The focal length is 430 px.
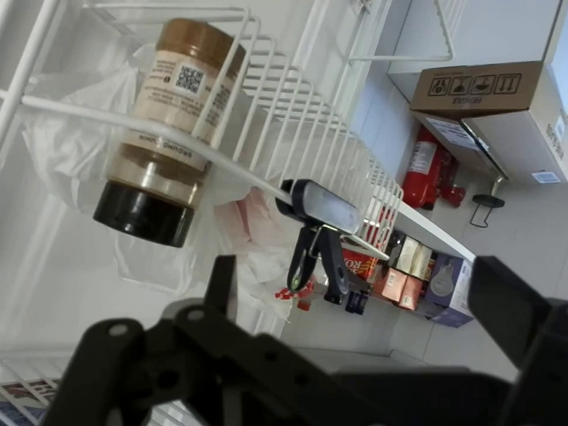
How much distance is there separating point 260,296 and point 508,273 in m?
0.22

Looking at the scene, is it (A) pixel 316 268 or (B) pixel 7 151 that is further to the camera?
(A) pixel 316 268

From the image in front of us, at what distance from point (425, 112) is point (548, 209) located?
0.59 meters

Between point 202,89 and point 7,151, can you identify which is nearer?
point 202,89

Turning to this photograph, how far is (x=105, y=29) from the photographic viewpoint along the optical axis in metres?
0.26

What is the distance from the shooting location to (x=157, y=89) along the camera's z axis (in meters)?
0.19

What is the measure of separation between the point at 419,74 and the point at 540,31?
0.859ft

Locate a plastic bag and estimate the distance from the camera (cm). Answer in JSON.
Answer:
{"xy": [69, 141], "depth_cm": 22.0}

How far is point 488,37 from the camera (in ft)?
3.18

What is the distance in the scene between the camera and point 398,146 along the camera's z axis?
4.110ft

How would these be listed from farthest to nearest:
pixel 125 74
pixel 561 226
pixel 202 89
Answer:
pixel 561 226
pixel 125 74
pixel 202 89

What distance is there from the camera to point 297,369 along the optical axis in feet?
0.28

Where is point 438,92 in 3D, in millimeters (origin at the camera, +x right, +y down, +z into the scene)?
(355, -277, 1008)

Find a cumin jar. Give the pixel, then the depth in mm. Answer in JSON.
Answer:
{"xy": [164, 96], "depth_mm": 190}

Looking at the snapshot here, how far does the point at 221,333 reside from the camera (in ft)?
0.34

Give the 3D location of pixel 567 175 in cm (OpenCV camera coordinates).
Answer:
(73.0, -9.7, 113.6)

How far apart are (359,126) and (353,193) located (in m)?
0.84

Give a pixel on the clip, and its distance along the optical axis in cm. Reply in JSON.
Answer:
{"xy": [330, 213], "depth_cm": 24.6}

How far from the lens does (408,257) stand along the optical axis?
1.03 m

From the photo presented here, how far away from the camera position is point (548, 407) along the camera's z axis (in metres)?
0.07
